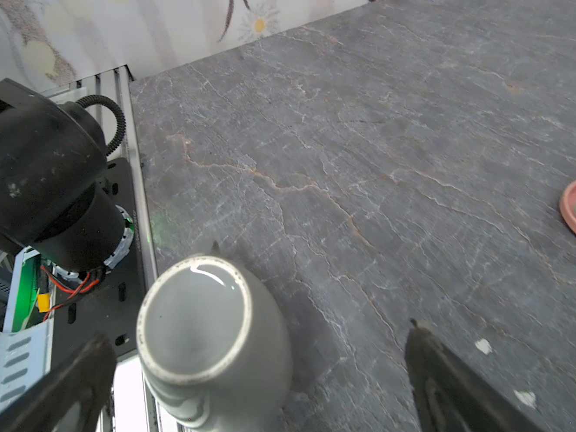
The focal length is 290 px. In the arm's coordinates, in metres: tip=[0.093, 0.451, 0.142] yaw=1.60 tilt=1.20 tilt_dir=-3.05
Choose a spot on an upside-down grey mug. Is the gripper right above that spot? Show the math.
Upside-down grey mug: at (200, 327)
Going straight down, the gripper lands at: (274, 387)
Error right in the image ≈ -0.030 m
Error up in the image ≈ 0.017 m
Image right, in the arm's axes = (cos(yaw), sin(yaw)) = (cos(1.60), sin(1.60)) = (-0.029, 1.000)
Image up, in the arm's axes = (-sin(yaw), cos(yaw)) = (-1.000, -0.029)
Move = error right · image right + error up · image up = -0.030 · (-0.029, 1.000) + 0.017 · (-1.000, -0.029) = (-0.016, -0.030) m
New position = tip + move = (0.093, 0.451) + (-0.016, -0.030) = (0.077, 0.421) m
Distance to move = √((-0.016)² + (-0.030)²) = 0.034 m
Lined up (within 0.02 m)? 0.034 ≥ 0.02, so no
